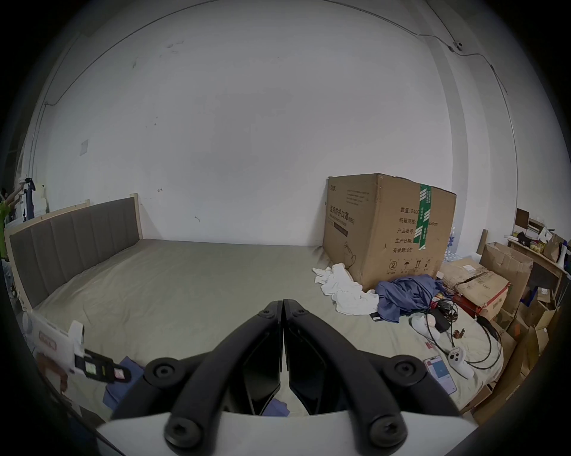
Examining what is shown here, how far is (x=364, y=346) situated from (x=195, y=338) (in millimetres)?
489

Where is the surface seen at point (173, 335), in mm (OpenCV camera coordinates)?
(-335, 319, 364)

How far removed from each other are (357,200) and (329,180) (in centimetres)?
45.0

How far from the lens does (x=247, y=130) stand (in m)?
0.992

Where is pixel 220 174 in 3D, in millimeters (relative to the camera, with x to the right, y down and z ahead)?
(-443, -371, 1061)

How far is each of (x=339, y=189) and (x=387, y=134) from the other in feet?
2.338

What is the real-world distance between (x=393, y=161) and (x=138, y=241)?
212.1cm

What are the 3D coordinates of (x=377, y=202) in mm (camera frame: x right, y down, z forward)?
(326, -94, 539)

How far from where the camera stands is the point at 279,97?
936 millimetres

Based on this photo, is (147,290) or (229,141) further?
(229,141)

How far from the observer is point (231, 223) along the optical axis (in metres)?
1.153

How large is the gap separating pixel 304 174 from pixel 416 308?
98.8cm

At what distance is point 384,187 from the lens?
0.525 m

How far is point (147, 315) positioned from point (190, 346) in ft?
0.727

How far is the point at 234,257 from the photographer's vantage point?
0.936 metres

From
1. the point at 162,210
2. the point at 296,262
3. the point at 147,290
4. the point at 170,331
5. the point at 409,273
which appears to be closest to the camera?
the point at 170,331

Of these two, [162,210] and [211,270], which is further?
[162,210]

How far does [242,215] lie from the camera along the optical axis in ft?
3.751

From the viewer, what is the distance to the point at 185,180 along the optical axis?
1052 mm

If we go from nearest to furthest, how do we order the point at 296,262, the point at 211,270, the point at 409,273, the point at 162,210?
the point at 409,273 → the point at 211,270 → the point at 296,262 → the point at 162,210

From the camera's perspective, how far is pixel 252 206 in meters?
1.131

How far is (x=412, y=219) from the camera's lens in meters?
0.557

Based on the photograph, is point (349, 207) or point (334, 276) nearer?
point (334, 276)
